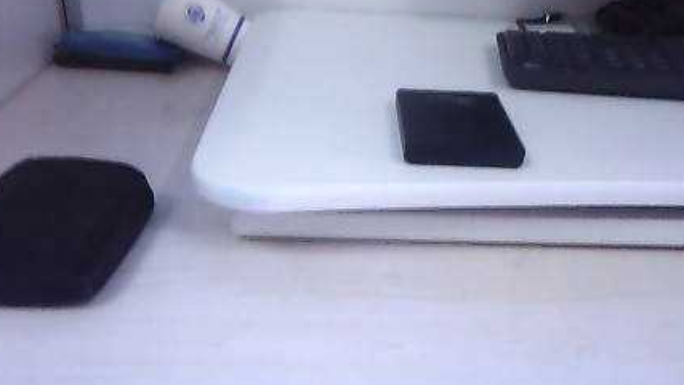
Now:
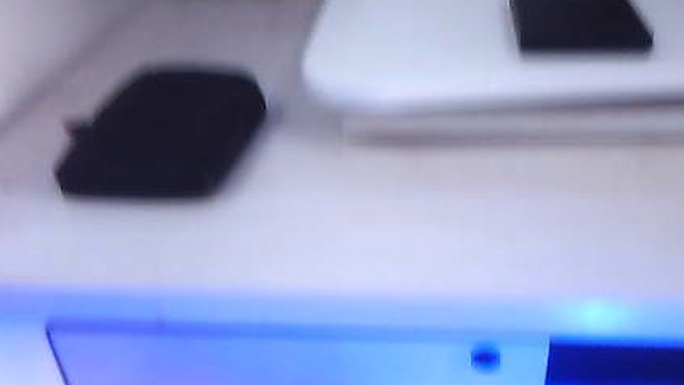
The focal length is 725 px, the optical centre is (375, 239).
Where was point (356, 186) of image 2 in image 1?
[243, 288]
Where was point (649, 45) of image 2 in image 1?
[523, 156]
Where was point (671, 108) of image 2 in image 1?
[545, 216]
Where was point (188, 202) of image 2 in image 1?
[65, 307]
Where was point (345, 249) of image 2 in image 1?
[229, 357]
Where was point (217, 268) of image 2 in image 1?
[90, 380]
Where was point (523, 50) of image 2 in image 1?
[407, 153]
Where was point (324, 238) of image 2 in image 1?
[207, 345]
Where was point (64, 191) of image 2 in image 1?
out of view
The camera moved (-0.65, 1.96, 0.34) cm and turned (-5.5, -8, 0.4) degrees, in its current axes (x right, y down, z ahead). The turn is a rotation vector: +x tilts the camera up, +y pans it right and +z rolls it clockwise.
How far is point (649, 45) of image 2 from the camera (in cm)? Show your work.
In image 1: (523, 156)
Lens distortion: small
Without the rotation = (523, 156) rotated by (5.5, 8, -0.4) degrees = (635, 78)
Disparity in y = 78 - 45 = 33 px
Pixels from centre = 78 - 239 = -161 px
Depth = (focal length · move down - pixels from centre · move ahead) / disparity = (725 · 1.96 - (-161) · 0.34) / 33 = (1421 - (-54.74)) / 33 = 1475.74 / 33 = 44.7 cm
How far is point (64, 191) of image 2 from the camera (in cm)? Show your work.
In image 1: out of view, so can't triangulate
Depth by eye ≈ 44.0 cm
